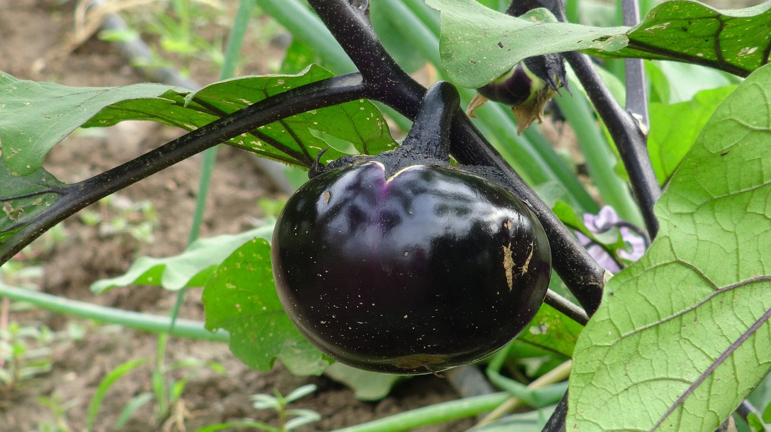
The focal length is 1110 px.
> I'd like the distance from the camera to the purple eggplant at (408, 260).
Looking through the camera, the purple eggplant at (408, 260) is about 13.1 inches away.
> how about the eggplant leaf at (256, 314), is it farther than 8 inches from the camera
yes
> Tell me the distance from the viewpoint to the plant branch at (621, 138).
The range from the camera to the plant branch at (621, 138) is 18.2 inches.
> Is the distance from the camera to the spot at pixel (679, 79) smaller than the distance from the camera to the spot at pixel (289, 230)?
no
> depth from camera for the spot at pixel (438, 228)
The distance between the lens and the spot at pixel (438, 228) is 13.2 inches.
